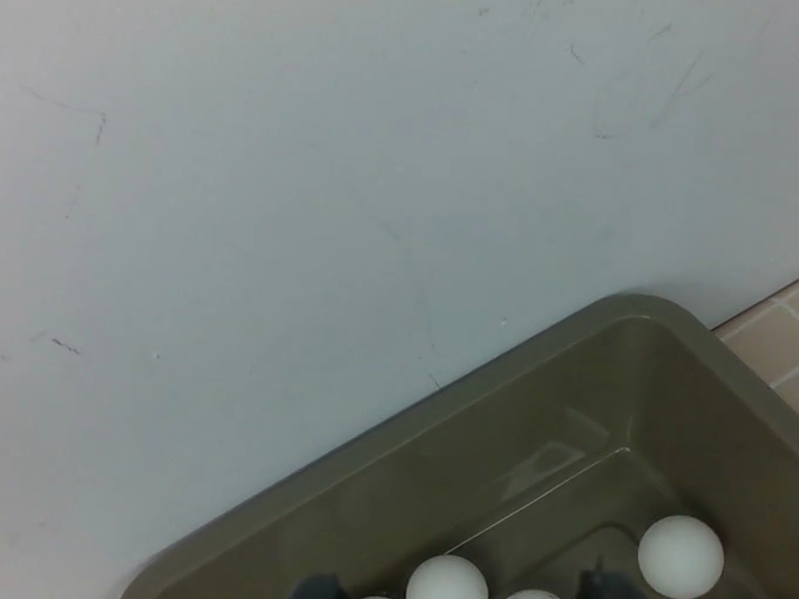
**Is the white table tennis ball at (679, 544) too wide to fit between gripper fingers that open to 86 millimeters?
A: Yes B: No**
B: No

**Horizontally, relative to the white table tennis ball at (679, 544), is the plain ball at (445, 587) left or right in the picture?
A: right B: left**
B: left

